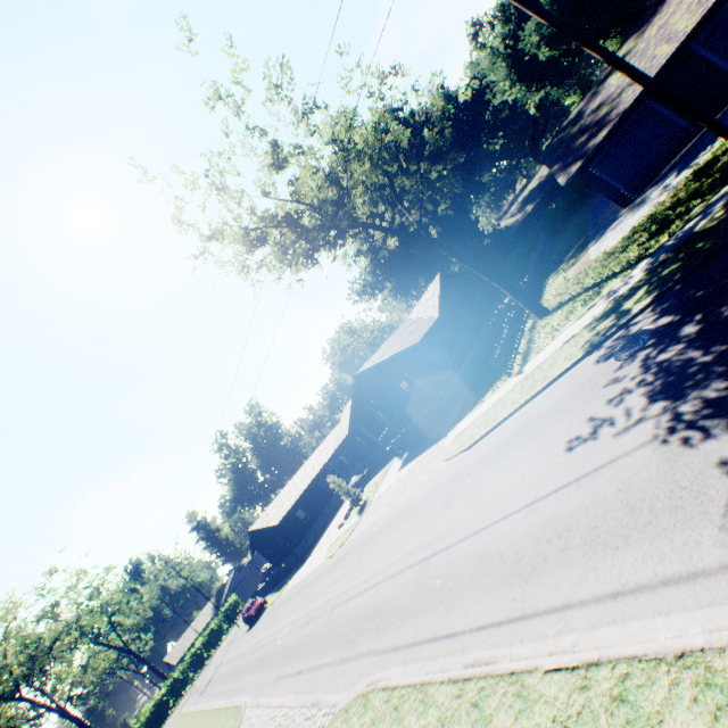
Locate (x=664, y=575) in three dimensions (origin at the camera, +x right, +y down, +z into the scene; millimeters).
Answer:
(3962, 2778, 4793)

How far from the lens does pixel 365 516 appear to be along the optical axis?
24.5 metres

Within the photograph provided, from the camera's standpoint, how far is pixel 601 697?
434cm

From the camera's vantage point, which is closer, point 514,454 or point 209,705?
point 514,454

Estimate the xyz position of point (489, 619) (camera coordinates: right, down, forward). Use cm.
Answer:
(247, 502, 715)

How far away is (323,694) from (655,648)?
11.1 meters

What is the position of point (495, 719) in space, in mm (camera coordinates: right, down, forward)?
(1944, 5260, 5387)

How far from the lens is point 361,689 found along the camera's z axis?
9375 mm

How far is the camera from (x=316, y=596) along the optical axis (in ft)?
69.8

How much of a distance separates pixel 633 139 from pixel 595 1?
113 feet

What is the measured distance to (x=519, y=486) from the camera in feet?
31.6

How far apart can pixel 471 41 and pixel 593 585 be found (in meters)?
67.7

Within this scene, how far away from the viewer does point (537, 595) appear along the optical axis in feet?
21.3

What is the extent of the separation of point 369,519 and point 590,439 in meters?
17.6

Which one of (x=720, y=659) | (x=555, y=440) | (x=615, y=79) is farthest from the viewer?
(x=615, y=79)

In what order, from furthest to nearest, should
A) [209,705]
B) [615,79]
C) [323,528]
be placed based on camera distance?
[323,528] > [209,705] > [615,79]

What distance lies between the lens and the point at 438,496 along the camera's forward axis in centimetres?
1462

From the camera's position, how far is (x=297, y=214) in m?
17.9

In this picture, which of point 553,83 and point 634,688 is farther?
point 553,83

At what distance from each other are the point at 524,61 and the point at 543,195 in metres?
17.8

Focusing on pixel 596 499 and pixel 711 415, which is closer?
pixel 711 415

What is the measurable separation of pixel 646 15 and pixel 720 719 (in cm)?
2931

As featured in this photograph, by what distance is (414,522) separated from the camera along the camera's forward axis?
1498cm
